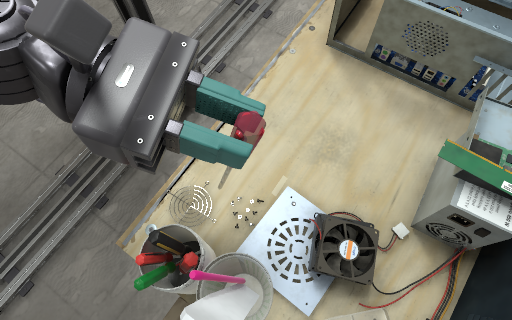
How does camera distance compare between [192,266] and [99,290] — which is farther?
[99,290]

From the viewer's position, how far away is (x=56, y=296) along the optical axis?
55.76 inches

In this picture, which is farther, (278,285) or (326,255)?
(278,285)

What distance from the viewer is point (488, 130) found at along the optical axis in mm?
491

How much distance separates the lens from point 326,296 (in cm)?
54.5

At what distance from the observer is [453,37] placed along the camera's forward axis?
0.558 metres

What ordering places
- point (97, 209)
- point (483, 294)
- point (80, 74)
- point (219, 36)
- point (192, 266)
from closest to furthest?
point (80, 74)
point (192, 266)
point (483, 294)
point (97, 209)
point (219, 36)

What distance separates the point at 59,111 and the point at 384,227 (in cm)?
51.4

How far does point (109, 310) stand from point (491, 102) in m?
1.462

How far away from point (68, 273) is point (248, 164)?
122.0 cm

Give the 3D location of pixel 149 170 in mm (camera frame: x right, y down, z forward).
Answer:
(-81, 8, 260)

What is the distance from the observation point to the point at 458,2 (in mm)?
754

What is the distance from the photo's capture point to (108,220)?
153.3cm

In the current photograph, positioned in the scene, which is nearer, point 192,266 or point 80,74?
point 80,74

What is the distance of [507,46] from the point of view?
52.0 cm

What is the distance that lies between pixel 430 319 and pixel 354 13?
0.624m

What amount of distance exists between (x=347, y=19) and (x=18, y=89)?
690 millimetres

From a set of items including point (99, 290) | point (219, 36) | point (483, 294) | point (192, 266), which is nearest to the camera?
point (192, 266)

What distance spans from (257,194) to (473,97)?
449mm

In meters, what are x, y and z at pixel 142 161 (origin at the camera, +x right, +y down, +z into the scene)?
(-0.080, 0.001, 0.243)

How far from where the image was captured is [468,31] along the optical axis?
536 millimetres

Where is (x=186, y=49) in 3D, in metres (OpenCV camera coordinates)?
(-0.050, -0.079, 0.247)

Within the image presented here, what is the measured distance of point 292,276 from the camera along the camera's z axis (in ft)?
1.805
